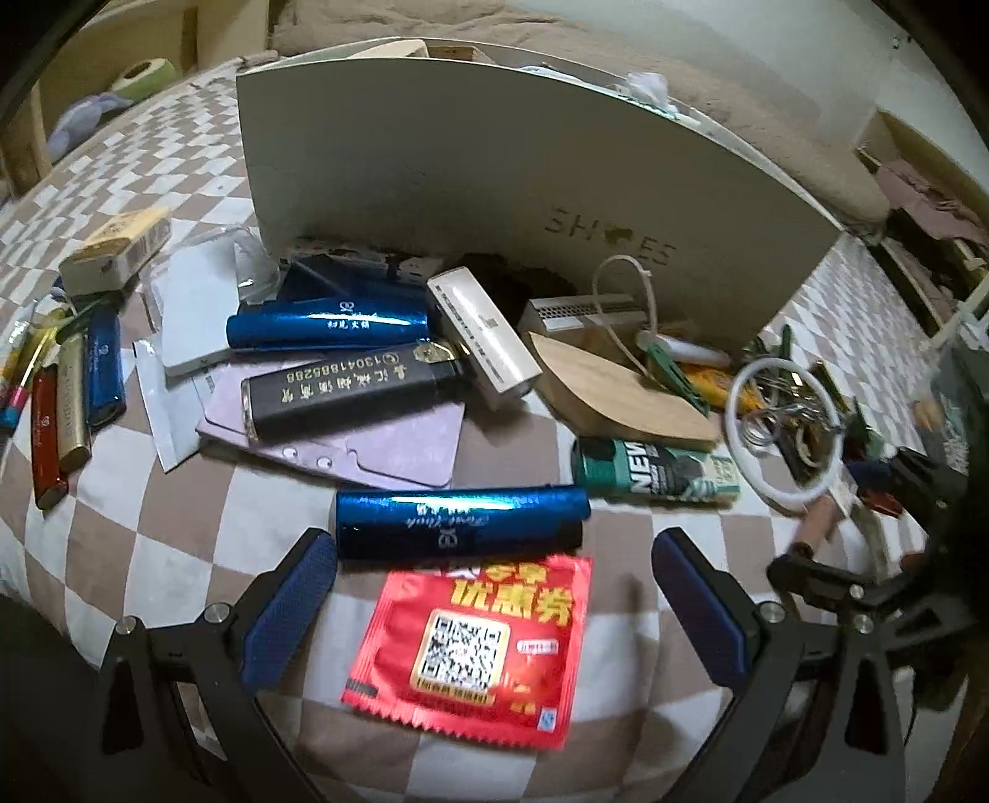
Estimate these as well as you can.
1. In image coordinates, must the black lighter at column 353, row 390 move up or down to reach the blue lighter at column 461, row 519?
down
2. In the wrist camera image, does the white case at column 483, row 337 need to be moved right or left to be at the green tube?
right
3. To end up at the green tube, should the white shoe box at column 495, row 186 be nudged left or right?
right
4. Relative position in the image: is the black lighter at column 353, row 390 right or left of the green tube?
left
